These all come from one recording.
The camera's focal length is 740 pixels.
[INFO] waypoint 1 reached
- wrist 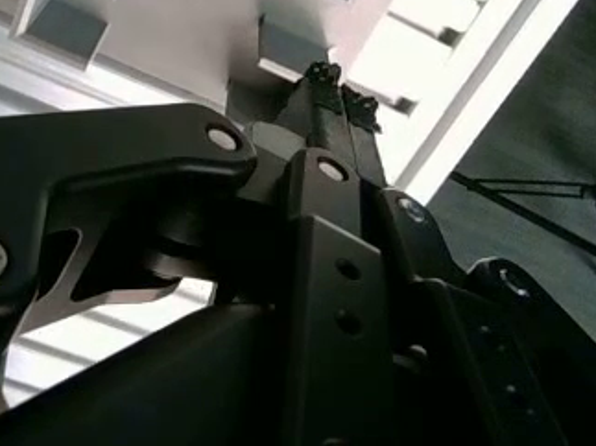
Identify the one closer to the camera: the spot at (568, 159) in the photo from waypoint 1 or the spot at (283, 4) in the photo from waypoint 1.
The spot at (283, 4) in the photo from waypoint 1

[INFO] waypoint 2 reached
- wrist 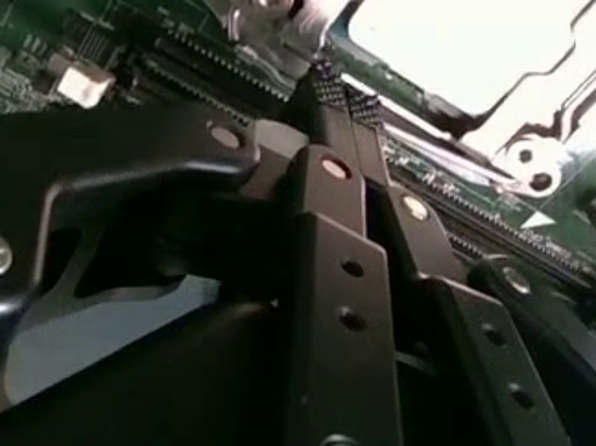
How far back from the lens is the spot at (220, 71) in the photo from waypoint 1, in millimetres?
333 mm

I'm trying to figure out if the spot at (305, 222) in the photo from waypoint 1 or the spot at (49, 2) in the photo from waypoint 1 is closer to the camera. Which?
The spot at (305, 222) in the photo from waypoint 1

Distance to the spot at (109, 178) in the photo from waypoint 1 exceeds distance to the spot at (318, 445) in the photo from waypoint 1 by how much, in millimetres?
26 mm

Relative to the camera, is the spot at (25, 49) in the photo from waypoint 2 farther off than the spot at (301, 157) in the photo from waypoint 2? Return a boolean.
True

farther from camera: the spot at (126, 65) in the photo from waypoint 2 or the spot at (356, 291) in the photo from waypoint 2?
The spot at (126, 65) in the photo from waypoint 2

